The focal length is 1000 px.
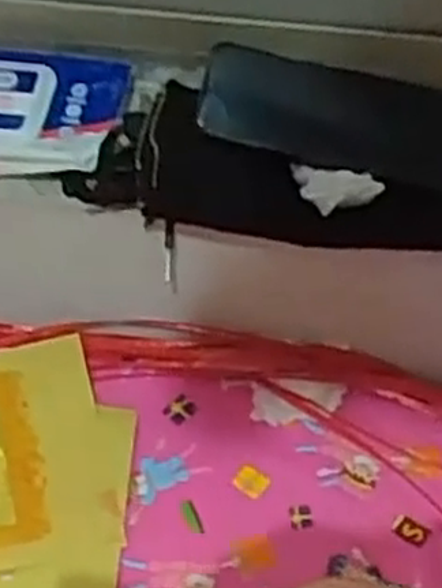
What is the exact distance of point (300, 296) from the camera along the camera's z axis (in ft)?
2.153

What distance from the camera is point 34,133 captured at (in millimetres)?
620

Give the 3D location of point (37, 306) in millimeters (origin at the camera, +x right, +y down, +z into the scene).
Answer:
(-132, 9, 719)

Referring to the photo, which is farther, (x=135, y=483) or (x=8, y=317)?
(x=8, y=317)

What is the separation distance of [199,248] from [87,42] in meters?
0.161

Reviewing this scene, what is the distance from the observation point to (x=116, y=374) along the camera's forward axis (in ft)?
2.294

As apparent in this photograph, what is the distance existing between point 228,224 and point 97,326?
0.537ft

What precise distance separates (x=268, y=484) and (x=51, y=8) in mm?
337

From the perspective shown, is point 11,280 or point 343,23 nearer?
point 343,23

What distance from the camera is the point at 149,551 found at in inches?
24.56

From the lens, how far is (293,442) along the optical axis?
2.182 feet

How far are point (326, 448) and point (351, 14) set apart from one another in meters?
0.270

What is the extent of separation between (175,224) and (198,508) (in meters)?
0.185

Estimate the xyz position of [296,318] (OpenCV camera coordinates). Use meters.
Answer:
(0.051, 0.017, 0.680)

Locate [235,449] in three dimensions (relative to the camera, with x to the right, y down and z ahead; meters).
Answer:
(0.010, 0.104, 0.668)

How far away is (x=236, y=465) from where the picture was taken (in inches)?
26.16

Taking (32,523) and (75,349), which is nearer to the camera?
(32,523)

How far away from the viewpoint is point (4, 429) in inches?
26.51

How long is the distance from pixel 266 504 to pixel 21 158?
26.7 cm

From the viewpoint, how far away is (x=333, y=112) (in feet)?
2.221

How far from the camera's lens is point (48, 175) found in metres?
0.623
